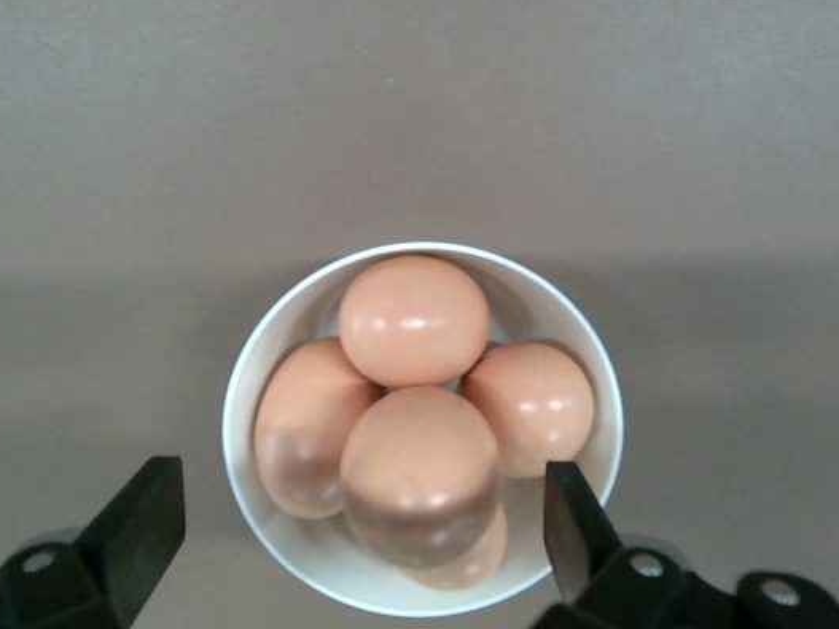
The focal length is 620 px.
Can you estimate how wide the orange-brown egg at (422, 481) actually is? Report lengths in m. 0.040
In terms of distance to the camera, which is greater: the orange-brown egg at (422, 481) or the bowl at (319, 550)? bowl
